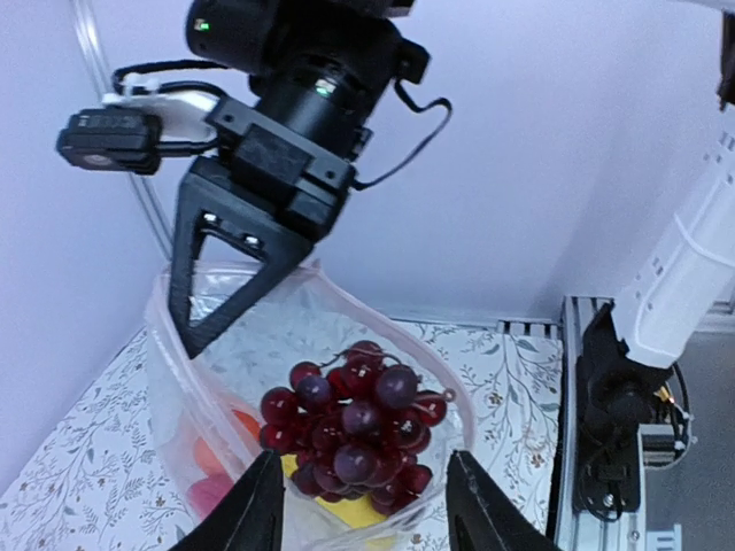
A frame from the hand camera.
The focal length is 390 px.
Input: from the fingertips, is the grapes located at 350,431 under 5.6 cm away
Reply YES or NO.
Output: NO
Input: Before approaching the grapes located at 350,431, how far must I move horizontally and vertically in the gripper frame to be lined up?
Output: left by 0.7 cm / down by 5.7 cm
